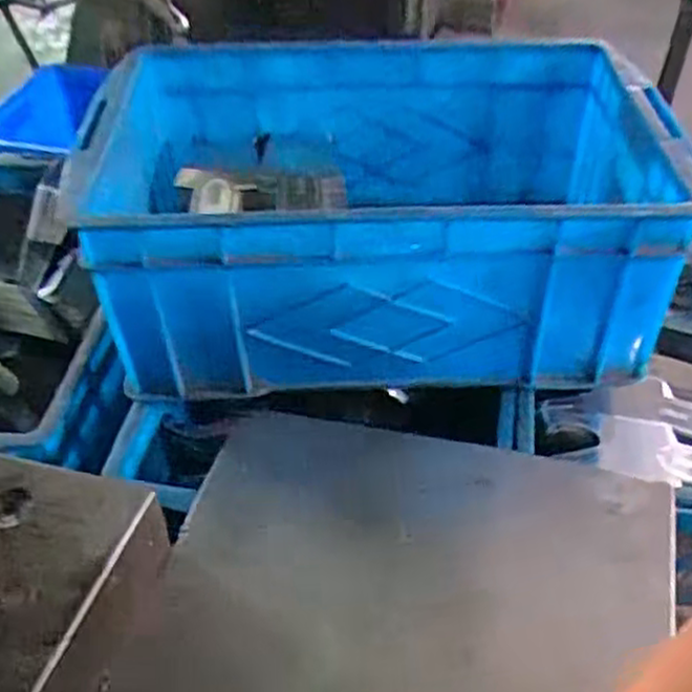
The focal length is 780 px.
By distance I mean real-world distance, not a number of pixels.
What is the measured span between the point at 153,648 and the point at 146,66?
0.521 metres

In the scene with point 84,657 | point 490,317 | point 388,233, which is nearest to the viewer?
point 84,657

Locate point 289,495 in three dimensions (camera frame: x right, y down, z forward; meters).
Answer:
(-0.042, 0.114, 0.582)

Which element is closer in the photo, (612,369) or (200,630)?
(200,630)

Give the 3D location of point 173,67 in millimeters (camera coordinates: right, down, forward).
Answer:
(-157, -252, 773)

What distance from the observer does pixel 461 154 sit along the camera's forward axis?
83.0cm

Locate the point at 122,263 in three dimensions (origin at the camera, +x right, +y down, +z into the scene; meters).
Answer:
(-0.154, -0.055, 0.566)

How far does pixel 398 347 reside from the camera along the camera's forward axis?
623 millimetres

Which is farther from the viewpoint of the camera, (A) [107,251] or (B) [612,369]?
(B) [612,369]

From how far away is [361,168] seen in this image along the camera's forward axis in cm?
82.2

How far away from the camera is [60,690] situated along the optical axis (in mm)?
442

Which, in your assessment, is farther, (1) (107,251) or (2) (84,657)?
(1) (107,251)

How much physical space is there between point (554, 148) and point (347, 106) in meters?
0.214

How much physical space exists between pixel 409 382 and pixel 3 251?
578 millimetres

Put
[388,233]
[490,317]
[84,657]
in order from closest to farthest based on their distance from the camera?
[84,657] < [388,233] < [490,317]

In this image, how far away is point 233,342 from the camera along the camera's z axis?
0.618m

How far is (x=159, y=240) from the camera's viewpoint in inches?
21.75

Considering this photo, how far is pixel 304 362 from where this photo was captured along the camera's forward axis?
0.632 meters

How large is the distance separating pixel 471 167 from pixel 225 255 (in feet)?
1.221

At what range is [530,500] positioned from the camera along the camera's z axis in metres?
0.577

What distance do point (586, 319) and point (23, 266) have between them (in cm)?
63.0

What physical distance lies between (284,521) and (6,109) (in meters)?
1.227

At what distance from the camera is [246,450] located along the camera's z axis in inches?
23.53
